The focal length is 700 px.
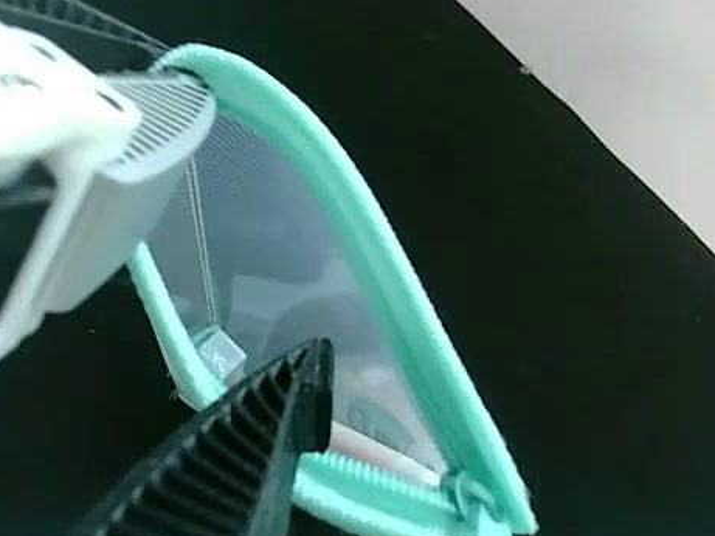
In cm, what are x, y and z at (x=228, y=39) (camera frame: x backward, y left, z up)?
(-38.0, 6.9, 12.3)

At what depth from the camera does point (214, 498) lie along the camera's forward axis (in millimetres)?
96

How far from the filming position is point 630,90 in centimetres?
38.8

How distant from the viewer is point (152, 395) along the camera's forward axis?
0.980 ft

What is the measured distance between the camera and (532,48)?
42.1 centimetres

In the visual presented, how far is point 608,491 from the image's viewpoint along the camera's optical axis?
31.4cm

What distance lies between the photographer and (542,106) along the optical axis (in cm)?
39.5

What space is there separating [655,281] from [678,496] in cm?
10.8

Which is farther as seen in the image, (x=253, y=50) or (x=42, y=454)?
(x=253, y=50)

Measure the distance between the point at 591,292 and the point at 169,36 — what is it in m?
0.257

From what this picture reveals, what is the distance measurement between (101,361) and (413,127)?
0.196 metres

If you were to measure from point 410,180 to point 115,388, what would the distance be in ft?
0.570

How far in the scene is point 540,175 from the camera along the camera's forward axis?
377 millimetres

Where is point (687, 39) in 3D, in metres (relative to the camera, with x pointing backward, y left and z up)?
(-0.346, -0.165, 0.114)

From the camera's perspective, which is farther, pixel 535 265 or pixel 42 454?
pixel 535 265

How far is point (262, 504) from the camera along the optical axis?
9.8 cm
